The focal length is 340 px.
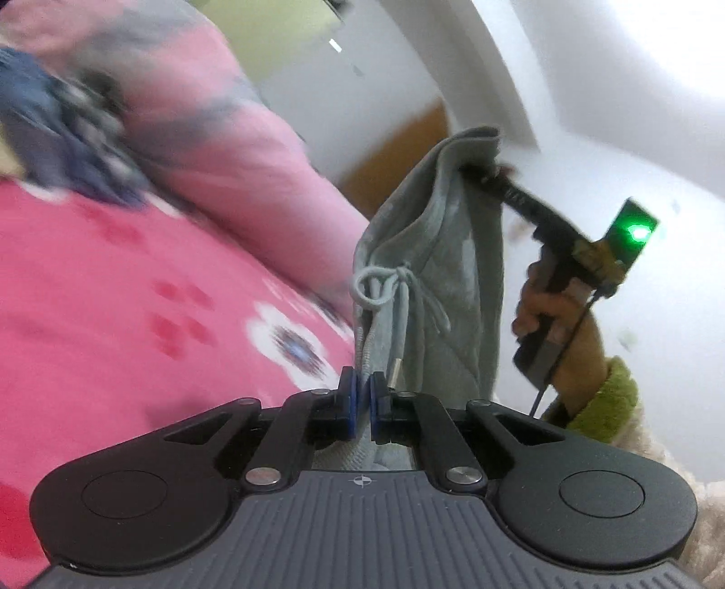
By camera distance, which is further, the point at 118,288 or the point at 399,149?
the point at 399,149

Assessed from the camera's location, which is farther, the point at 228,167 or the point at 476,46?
the point at 476,46

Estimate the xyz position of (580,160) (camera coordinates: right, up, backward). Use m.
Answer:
(1.659, 1.061, -2.073)

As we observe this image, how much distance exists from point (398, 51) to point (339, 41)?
0.51 meters

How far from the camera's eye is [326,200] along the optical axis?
0.81m

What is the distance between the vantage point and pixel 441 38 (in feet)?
7.30

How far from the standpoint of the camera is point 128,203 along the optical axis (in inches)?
17.88

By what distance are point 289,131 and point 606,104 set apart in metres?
2.26

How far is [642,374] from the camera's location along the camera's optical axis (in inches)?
48.61

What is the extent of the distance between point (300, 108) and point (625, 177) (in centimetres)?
247.1

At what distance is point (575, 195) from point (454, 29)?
5.195 ft

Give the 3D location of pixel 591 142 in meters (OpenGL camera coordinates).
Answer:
(1.807, 1.246, -2.048)

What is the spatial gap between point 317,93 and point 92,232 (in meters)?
2.48

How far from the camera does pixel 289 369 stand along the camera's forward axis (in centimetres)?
55.0

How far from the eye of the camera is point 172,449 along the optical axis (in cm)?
6.4

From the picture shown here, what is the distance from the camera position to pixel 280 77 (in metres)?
2.10

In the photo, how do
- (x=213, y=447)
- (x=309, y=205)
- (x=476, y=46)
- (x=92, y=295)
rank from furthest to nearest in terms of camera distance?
(x=476, y=46), (x=309, y=205), (x=92, y=295), (x=213, y=447)

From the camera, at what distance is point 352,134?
8.500ft

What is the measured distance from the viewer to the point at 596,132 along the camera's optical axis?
190.1 cm

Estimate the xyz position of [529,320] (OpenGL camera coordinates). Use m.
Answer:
(0.134, -0.018, -0.252)

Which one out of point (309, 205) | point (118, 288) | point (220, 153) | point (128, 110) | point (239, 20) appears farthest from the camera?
point (239, 20)

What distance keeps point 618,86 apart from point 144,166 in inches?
98.11
